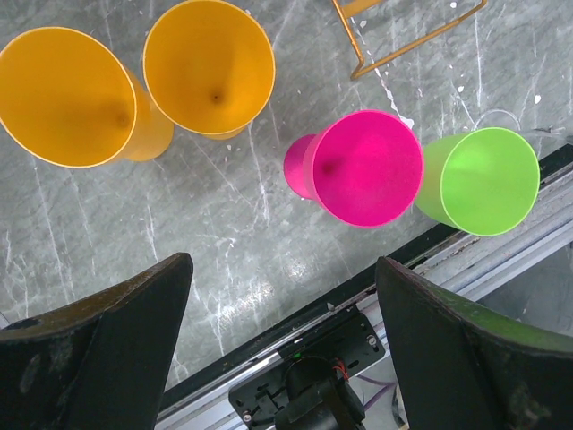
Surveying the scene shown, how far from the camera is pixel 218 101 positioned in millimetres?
337

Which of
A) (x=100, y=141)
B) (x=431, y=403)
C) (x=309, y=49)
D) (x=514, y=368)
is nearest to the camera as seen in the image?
(x=514, y=368)

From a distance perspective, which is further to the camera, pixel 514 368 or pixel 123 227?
pixel 123 227

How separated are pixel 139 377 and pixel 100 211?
33.2cm

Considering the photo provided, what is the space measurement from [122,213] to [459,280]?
16.79 inches

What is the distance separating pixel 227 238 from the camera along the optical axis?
0.409m

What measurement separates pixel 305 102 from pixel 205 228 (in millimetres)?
184

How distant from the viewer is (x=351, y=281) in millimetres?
449

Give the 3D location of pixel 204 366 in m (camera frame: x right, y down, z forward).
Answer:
(-0.100, 0.184, 0.429)

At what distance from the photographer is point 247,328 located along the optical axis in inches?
16.92

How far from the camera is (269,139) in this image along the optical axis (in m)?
0.398

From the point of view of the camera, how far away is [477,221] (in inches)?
11.53

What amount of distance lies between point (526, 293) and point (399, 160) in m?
0.352

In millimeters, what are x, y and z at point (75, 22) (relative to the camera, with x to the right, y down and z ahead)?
(-213, -197, 352)

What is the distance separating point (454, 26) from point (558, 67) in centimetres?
15.0

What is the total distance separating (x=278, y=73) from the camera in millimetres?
388

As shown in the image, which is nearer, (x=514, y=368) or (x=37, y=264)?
(x=514, y=368)

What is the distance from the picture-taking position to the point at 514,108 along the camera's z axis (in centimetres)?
43.5

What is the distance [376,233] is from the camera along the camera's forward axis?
434 millimetres

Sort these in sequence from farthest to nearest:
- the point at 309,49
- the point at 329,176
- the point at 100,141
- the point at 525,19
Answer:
the point at 525,19, the point at 309,49, the point at 329,176, the point at 100,141

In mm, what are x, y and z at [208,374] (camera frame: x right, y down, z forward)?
(-97, 196, 437)

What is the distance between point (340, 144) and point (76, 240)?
0.993 ft

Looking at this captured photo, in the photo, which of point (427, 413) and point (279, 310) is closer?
point (427, 413)
